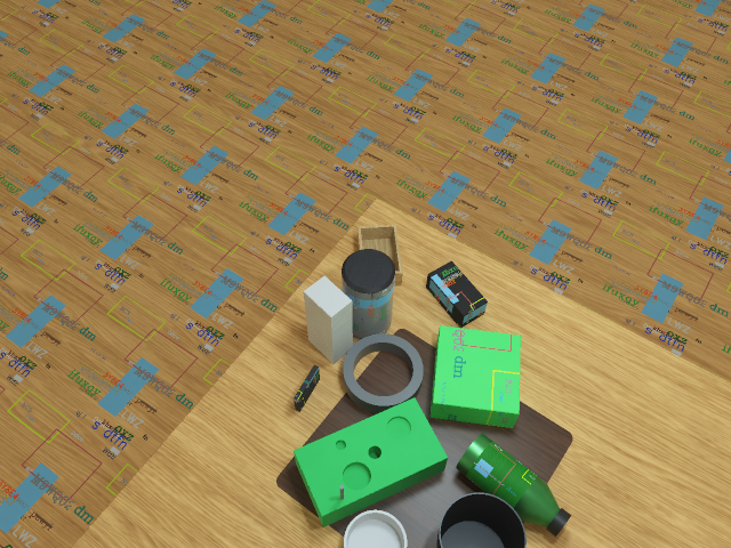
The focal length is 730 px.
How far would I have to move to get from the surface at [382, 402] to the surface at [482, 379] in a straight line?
~5.0 inches

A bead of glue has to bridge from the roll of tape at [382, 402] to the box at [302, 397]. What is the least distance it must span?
~1.2 inches

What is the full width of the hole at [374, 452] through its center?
~0.6 inches

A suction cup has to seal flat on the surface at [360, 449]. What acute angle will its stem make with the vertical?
~0°

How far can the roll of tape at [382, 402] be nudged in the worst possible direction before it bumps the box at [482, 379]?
~0.6 inches

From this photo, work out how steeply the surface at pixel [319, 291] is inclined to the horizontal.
~0°

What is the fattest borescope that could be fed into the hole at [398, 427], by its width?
~1.1 inches

